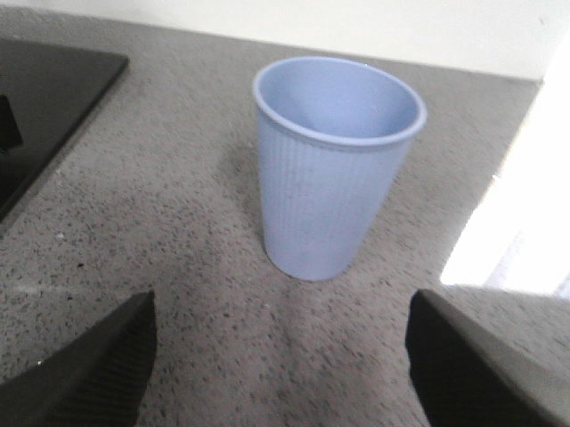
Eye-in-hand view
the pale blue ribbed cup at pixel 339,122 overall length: 0.115 meters
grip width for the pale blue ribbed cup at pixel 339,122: 0.071 meters
